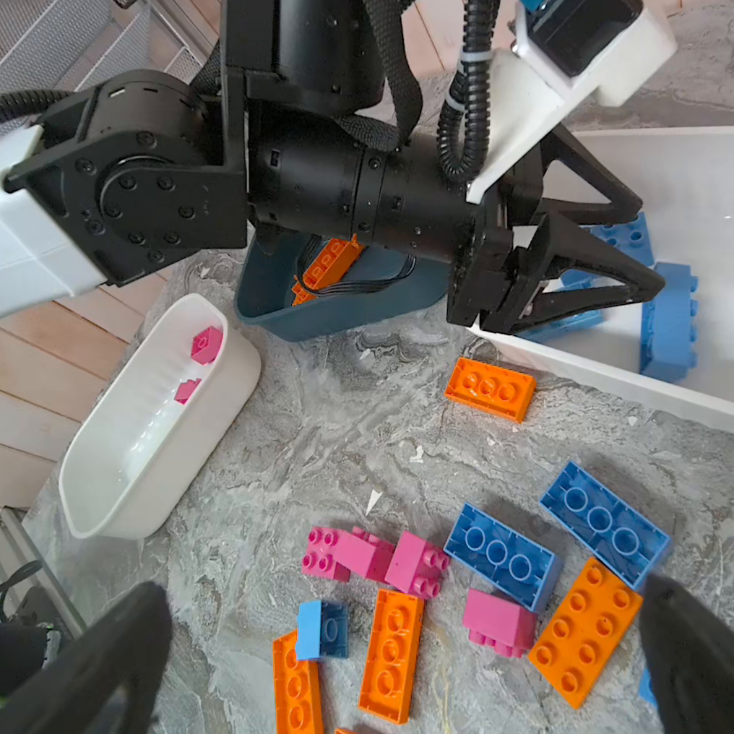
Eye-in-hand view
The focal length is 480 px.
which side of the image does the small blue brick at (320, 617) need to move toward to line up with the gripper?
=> Right.
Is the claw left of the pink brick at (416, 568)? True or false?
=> True.
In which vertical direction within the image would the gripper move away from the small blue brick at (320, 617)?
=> Up.
